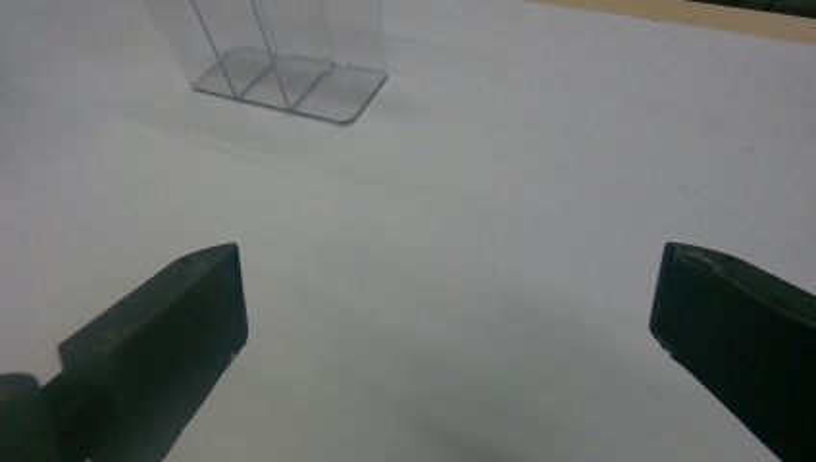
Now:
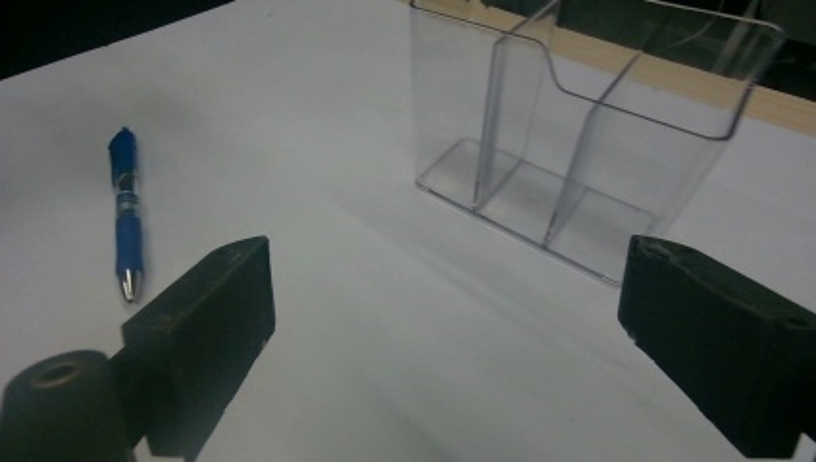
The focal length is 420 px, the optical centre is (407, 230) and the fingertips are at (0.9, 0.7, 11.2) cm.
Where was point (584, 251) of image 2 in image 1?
[323, 107]
